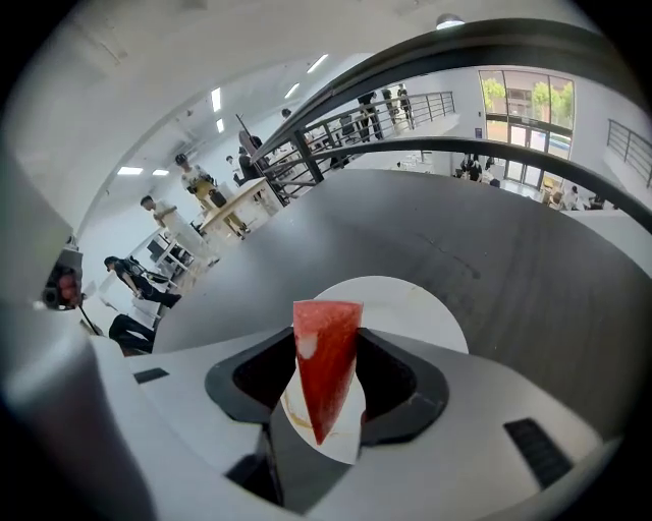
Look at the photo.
> What is the depth value of the spot at (196, 213)? Round it.
Looks like 4.3 m.
> Give me the depth of the spot at (225, 213). Round it.
Maybe 1.2 m.
> Checking: how far is the spot at (393, 133) from my camera right now? Round it.
2.9 m or so.
> How far into the scene is the spot at (363, 236), counting from the camera? Round it.
The spot at (363, 236) sits about 0.2 m away.
> Where along the depth axis is the spot at (229, 132), counting from the camera? Round it.
Looks like 4.2 m.
> For this image, determine the depth of the spot at (206, 322). Round it.
Estimated at 0.2 m.
> Tell me how far it is between the spot at (225, 213) and the spot at (464, 262). Round it.
Somewhere around 1.6 m.
> The spot at (363, 236) from the spot at (196, 213), distance? Round it.
6.3 m
